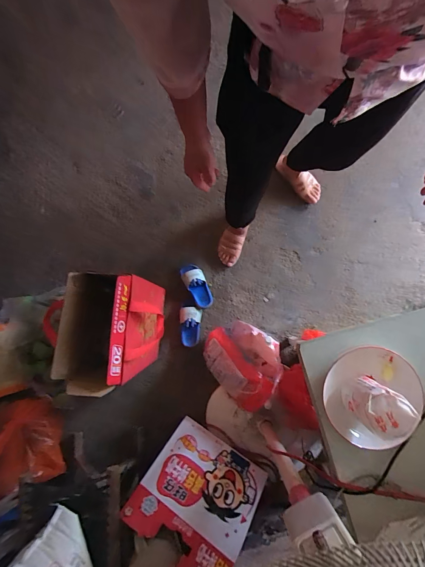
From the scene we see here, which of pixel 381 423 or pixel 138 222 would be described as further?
pixel 138 222

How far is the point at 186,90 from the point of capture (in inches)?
15.73

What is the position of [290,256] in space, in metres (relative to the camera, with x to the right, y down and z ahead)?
(0.320, -0.109, 1.146)

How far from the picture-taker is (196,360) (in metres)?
1.138

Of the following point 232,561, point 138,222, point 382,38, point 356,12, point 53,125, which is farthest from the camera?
point 53,125

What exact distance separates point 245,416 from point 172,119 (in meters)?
1.274

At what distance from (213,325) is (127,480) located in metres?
0.568

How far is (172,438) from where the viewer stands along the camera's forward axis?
97.3 centimetres

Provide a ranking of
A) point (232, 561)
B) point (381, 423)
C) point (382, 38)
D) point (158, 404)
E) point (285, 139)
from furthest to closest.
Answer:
point (158, 404)
point (232, 561)
point (285, 139)
point (381, 423)
point (382, 38)

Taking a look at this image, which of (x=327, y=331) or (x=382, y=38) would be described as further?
(x=327, y=331)

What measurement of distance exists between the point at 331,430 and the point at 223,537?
52.3 cm

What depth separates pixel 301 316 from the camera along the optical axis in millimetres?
1117

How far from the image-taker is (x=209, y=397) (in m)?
1.089

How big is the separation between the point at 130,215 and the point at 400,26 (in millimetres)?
1091

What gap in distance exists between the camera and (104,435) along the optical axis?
1104 mm

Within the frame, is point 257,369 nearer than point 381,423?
No

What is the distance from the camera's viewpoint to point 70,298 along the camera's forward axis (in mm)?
682

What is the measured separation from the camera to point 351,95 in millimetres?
361

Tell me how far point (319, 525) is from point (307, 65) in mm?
670

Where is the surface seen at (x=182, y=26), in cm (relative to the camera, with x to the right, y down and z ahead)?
(-3.7, -30.9, 33.8)

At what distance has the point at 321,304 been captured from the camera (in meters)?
1.126

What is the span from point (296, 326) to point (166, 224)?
2.229ft

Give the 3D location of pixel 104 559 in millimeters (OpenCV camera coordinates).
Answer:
(-298, 758, 772)
